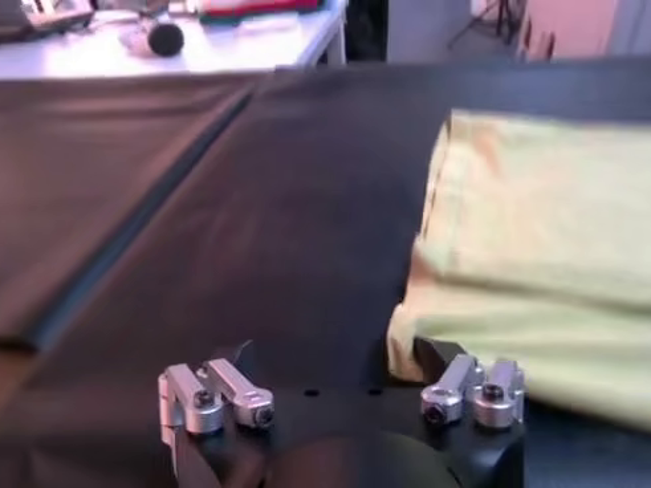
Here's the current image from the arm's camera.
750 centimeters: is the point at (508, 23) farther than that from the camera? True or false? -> False
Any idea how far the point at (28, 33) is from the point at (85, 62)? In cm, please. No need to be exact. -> 32
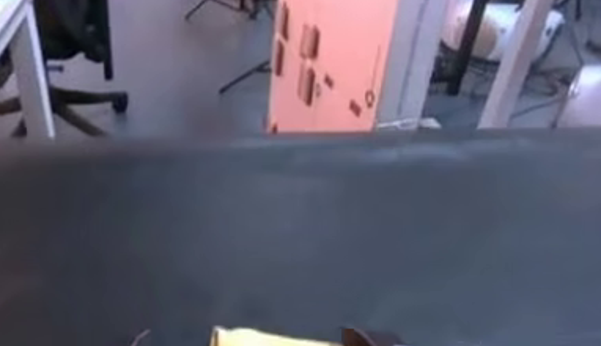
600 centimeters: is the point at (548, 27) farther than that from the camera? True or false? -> False
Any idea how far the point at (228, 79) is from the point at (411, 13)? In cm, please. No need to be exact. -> 147
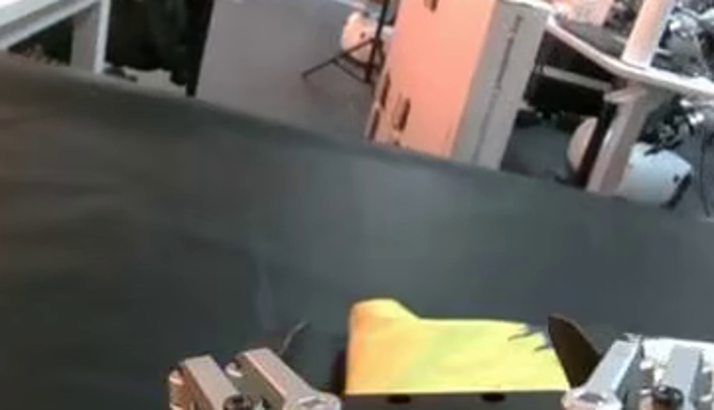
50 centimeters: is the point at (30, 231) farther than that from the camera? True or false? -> False
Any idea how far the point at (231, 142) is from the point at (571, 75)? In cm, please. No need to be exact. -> 361
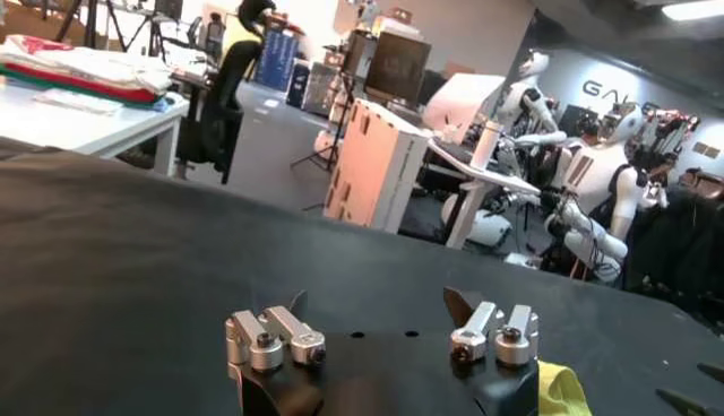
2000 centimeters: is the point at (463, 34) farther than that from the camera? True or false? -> False
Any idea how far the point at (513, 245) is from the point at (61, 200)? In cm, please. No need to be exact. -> 339
